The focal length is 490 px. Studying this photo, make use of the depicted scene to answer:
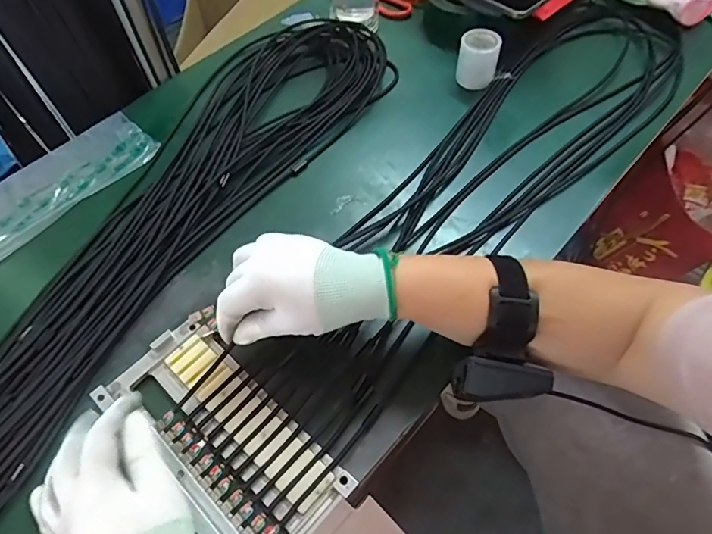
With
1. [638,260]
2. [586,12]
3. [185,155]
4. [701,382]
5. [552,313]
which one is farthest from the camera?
[638,260]

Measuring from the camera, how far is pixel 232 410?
1.264 feet

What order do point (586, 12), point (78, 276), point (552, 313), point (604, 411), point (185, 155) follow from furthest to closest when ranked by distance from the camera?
point (586, 12), point (185, 155), point (78, 276), point (604, 411), point (552, 313)

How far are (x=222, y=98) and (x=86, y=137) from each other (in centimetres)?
16.5

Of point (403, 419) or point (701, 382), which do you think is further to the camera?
point (403, 419)

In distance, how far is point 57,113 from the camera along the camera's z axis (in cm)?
70.2

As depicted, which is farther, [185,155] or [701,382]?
[185,155]

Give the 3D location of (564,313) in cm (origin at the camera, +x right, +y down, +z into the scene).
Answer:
(14.9, 3.3, 35.3)

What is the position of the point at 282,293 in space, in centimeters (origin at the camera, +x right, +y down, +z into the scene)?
(-5.2, 1.9, 34.4)

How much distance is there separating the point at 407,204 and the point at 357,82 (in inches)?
8.14

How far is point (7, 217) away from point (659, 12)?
817 mm

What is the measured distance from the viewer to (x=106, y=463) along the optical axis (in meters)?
0.315

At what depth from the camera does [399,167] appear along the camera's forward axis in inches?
21.01

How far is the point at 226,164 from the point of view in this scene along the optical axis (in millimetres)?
523

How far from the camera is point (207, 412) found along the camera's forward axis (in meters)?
0.386

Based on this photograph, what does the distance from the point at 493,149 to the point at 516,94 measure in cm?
19.3

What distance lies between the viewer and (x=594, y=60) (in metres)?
0.651

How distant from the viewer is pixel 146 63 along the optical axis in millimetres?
597

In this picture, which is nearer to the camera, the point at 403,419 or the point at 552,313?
the point at 552,313

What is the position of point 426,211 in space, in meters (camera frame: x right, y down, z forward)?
(0.071, -0.057, 0.502)

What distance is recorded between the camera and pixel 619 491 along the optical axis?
394 mm

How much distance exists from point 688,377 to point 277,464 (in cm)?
27.9

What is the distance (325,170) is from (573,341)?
305mm
